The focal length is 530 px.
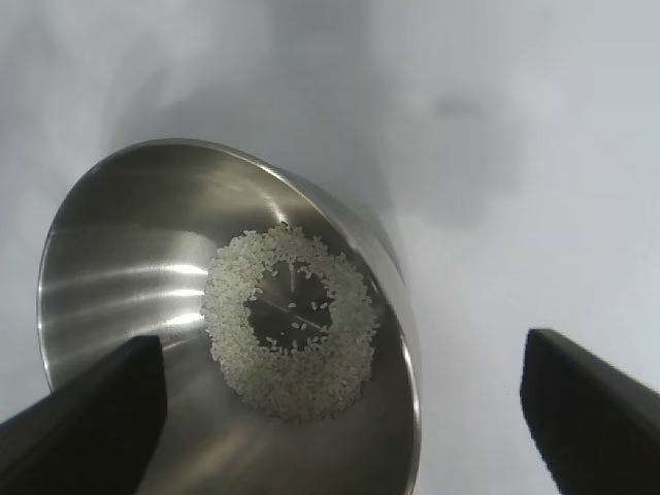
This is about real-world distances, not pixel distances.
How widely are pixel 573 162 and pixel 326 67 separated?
0.13m

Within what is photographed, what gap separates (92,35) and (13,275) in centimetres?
17.8

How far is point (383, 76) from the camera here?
0.27 m

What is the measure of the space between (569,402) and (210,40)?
0.27 m

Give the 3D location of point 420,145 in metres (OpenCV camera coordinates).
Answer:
(0.043, -0.044, 0.261)

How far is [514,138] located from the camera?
0.803 ft

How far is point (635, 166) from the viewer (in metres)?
0.23

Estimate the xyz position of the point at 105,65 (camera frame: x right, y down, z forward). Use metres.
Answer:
(-0.141, -0.106, 0.332)

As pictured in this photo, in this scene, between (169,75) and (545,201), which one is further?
(169,75)

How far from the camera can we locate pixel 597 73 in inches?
9.05

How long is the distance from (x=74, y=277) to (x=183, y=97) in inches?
4.78

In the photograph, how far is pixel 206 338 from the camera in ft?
1.01

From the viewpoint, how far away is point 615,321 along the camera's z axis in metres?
0.24

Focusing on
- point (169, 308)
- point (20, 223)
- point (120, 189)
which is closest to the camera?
point (120, 189)

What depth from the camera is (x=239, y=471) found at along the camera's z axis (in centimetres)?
26.8

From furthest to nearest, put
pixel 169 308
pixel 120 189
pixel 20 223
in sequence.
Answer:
pixel 20 223, pixel 169 308, pixel 120 189

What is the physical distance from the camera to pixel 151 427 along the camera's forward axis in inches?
4.46

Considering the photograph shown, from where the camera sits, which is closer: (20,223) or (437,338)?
(437,338)

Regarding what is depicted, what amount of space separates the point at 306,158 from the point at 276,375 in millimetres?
122

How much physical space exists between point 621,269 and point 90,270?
0.24 m

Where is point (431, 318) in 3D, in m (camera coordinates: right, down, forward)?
(0.049, 0.041, 0.267)

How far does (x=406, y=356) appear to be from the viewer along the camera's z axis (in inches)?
6.80
